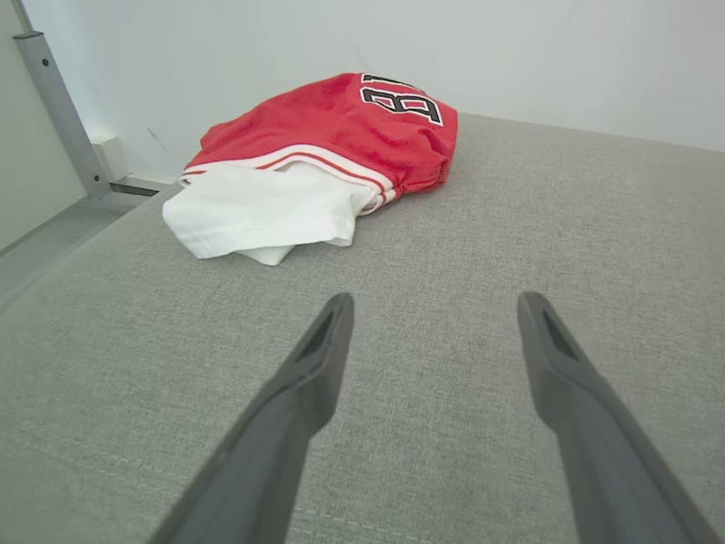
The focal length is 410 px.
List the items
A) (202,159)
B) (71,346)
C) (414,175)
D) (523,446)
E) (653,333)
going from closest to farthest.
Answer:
1. (523,446)
2. (653,333)
3. (71,346)
4. (414,175)
5. (202,159)

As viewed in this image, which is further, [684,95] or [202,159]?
[684,95]

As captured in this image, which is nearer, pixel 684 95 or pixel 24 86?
pixel 684 95

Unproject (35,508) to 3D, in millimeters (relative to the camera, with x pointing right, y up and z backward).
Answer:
(-155, -112, -205)

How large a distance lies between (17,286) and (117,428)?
0.781m

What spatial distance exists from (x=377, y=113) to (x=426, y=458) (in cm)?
25.6

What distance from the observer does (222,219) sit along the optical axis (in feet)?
0.885

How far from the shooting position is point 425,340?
218 millimetres

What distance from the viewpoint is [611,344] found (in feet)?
0.654

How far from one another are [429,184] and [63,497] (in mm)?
274

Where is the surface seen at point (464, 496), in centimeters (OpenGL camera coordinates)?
(4.4, -9.7, -16.6)

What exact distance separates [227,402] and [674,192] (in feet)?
1.178

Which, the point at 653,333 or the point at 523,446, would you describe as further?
the point at 653,333

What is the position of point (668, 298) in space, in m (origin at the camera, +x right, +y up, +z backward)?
(0.181, -0.015, -0.215)

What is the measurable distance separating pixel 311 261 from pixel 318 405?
7.40 inches

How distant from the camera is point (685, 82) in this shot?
51.6cm

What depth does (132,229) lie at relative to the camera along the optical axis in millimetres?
329

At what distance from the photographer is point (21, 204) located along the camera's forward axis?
792 mm

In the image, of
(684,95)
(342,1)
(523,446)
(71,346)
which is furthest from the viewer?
(342,1)

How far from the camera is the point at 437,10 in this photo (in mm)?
597

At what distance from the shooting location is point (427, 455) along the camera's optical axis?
0.180 metres

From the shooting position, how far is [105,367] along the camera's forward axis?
0.237 meters

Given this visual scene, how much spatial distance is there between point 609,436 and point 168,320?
24.3 cm
